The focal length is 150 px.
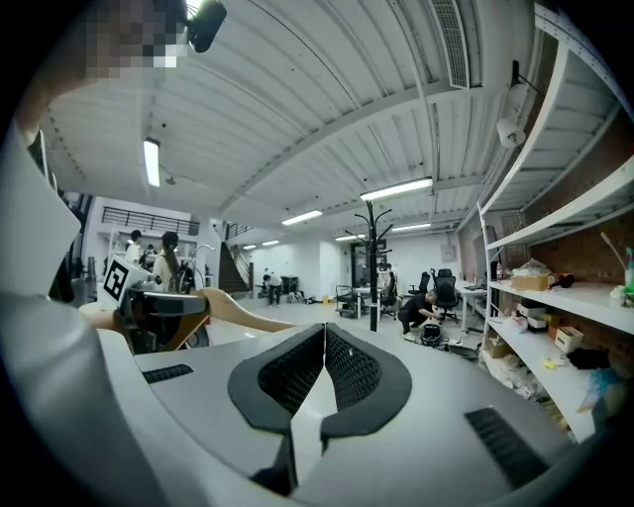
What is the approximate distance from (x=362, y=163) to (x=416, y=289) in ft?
16.01

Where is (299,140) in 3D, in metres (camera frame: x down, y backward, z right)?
(-1.475, -1.707, -0.311)

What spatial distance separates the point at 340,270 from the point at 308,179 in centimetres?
388.7

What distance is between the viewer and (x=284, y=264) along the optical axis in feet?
18.45

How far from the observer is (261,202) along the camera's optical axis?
3.44 m

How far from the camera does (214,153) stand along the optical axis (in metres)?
1.74

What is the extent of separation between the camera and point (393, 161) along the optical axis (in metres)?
2.06

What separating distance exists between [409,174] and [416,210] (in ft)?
6.51

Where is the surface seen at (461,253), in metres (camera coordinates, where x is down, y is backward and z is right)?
(0.112, -4.187, 4.908)

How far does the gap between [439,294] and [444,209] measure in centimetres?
252.9

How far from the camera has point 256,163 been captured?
213.0 cm

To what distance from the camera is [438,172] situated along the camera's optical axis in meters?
2.15

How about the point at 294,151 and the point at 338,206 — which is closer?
the point at 294,151

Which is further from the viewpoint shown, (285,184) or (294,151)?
(285,184)

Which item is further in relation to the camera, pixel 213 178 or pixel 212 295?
pixel 213 178

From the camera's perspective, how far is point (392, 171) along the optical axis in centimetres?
232.4

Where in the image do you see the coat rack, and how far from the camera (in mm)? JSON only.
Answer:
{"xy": [372, 265], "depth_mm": 1023}

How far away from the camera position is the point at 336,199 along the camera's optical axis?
136.81 inches
